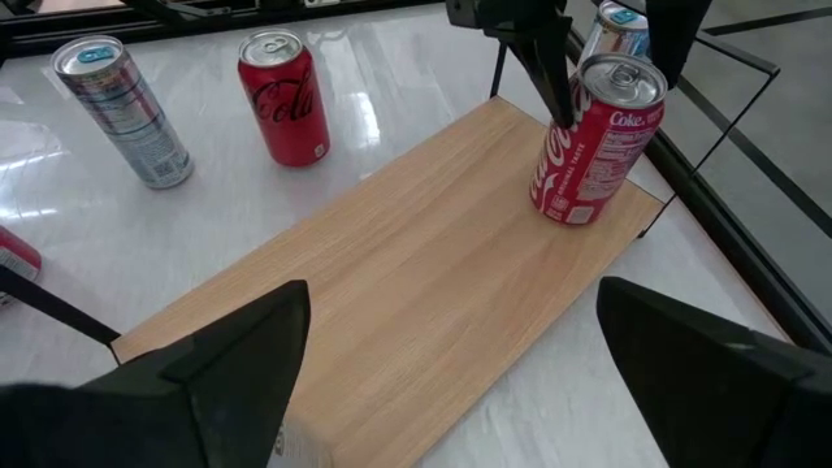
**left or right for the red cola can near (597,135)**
Right, no doubt.

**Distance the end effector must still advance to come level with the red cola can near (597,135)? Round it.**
7 inches more.

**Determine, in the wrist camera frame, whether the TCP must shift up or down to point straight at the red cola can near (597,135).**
It has to go up to point at the red cola can near (597,135).

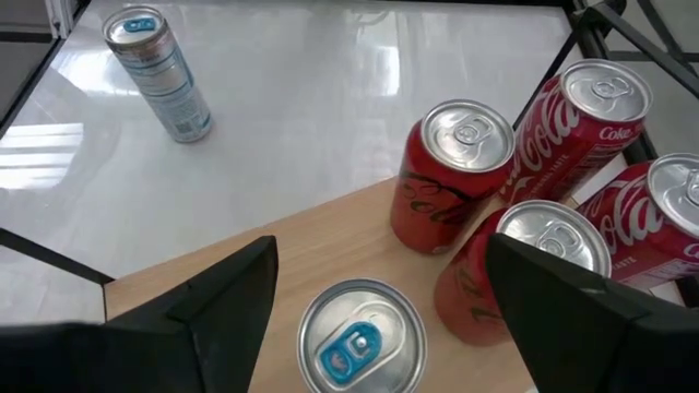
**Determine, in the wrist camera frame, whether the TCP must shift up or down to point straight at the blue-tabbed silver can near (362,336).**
It has to go down to point at the blue-tabbed silver can near (362,336).

